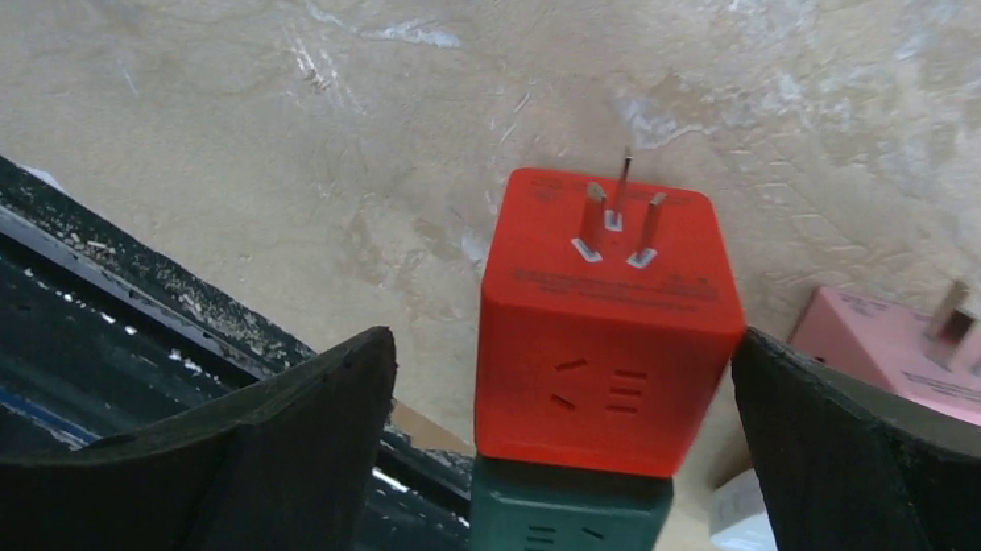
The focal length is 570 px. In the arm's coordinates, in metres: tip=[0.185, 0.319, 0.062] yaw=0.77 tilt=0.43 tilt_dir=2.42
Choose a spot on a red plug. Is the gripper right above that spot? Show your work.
Red plug: at (611, 327)
Where the gripper would land: (562, 343)
Gap right in the picture ≈ 0.011 m
Gap up in the picture ≈ 0.016 m
Picture right, in the arm's axes = (cos(yaw), sin(yaw)) = (cos(0.77), sin(0.77)) = (0.718, 0.696)
Picture up, in the arm's axes = (-sin(yaw), cos(yaw)) = (-0.696, 0.718)
Move = gap right * picture right + gap up * picture up = 0.011 * (0.718, 0.696) + 0.016 * (-0.696, 0.718) = (-0.003, 0.019) m
New position = tip + move = (0.185, 0.319) + (-0.003, 0.019) = (0.182, 0.338) m
Length of the move = sqrt((-0.003)^2 + 0.019^2) = 0.019 m
Lined up (within 0.02 m)? 0.019 < 0.02, so yes
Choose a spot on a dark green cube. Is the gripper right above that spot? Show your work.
Dark green cube: at (545, 508)
Where the gripper would land: (562, 343)
Gap right in the picture ≈ -0.005 m
Gap up in the picture ≈ -0.045 m
Picture right, in the arm's axes = (cos(yaw), sin(yaw)) = (cos(0.77), sin(0.77)) = (0.718, 0.696)
Picture up, in the arm's axes = (-sin(yaw), cos(yaw)) = (-0.696, 0.718)
Move = gap right * picture right + gap up * picture up = -0.005 * (0.718, 0.696) + (-0.045) * (-0.696, 0.718) = (0.028, -0.036) m
New position = tip + move = (0.185, 0.319) + (0.028, -0.036) = (0.213, 0.283) m
Length of the move = sqrt(0.028^2 + (-0.036)^2) = 0.046 m
Lined up (within 0.02 m)? 0.046 >= 0.02, so no
